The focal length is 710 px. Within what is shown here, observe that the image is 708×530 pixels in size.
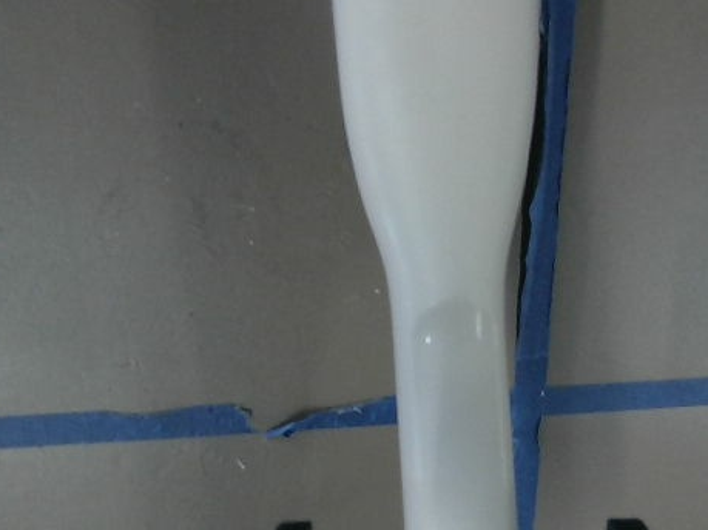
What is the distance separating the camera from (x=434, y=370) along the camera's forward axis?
0.469 feet

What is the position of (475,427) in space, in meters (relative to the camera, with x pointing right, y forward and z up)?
(0.025, 0.142, -0.033)

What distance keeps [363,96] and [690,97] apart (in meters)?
0.105

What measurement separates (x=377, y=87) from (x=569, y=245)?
0.092m

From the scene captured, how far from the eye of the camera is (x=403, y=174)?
5.32 inches

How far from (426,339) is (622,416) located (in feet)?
0.348

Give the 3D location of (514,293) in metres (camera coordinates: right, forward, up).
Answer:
(0.046, 0.201, -0.008)

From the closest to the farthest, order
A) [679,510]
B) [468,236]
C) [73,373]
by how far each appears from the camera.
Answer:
[468,236] < [73,373] < [679,510]

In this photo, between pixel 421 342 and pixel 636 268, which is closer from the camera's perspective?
pixel 421 342

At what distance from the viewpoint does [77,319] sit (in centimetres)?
19.7

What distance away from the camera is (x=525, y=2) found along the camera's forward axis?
12.9cm

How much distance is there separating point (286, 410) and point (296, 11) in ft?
0.358

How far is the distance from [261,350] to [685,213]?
4.99 inches

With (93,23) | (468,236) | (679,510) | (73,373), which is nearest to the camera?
(468,236)

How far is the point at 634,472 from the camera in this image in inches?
8.77

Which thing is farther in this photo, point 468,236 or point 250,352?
point 250,352

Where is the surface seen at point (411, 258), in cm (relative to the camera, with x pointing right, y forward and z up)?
(1.1, 14.0, 0.1)

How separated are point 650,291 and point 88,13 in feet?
0.545

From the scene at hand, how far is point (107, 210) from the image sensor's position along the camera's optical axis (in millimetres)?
189

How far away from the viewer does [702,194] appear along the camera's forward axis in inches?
7.73

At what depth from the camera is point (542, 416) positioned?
21.4 centimetres

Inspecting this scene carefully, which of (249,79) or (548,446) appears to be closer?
(249,79)

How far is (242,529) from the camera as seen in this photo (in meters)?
0.220
